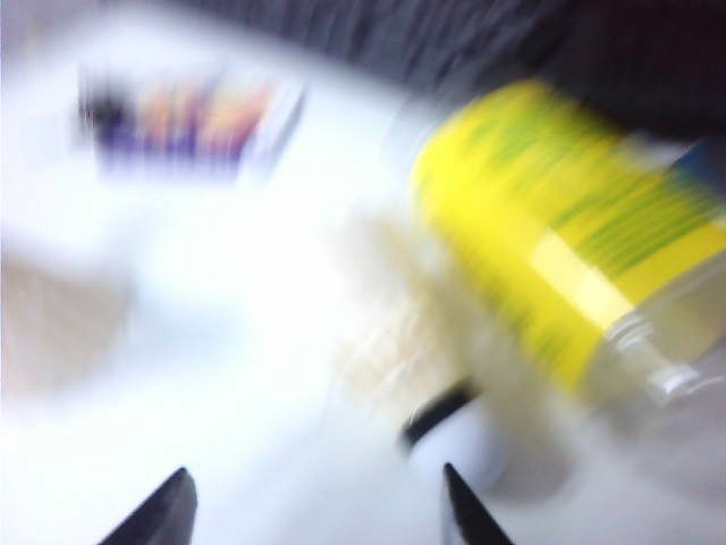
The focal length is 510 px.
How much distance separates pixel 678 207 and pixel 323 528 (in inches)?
5.13

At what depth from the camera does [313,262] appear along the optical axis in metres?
0.22

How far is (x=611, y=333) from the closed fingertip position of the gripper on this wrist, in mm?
71

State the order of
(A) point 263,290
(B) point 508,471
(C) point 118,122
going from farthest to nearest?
(C) point 118,122
(A) point 263,290
(B) point 508,471

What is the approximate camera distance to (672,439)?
14.7 cm

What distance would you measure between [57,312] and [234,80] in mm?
188

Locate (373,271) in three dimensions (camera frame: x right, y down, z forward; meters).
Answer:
(0.002, 0.000, 0.212)

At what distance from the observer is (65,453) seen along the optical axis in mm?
185

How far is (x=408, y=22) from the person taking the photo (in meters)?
0.29

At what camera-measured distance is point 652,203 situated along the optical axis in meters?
0.13

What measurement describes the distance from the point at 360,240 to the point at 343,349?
0.06 m

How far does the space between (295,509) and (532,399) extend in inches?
3.17

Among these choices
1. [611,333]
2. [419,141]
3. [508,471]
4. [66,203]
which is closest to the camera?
[611,333]

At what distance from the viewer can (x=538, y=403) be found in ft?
0.53

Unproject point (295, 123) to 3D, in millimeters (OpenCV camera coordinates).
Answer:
(-42, -84, 295)

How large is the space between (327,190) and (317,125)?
57mm

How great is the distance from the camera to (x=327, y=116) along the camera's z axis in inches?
11.60

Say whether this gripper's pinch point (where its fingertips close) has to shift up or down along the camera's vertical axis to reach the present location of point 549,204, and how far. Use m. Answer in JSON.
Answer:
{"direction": "up", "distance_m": 0.055}

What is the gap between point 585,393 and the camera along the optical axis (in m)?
0.13

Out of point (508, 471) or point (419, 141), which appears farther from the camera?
point (419, 141)

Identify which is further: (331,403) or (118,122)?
(118,122)

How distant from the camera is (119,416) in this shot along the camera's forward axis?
19.1 cm

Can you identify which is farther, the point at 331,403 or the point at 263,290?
the point at 263,290

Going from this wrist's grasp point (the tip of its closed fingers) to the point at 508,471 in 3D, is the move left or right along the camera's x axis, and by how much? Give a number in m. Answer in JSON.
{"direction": "right", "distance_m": 0.049}

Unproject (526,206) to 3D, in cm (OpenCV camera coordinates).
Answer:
(4.3, -1.8, 14.1)

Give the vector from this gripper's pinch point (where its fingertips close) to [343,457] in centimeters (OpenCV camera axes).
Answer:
(0.1, 2.2, 6.8)

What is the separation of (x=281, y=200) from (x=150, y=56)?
0.23m
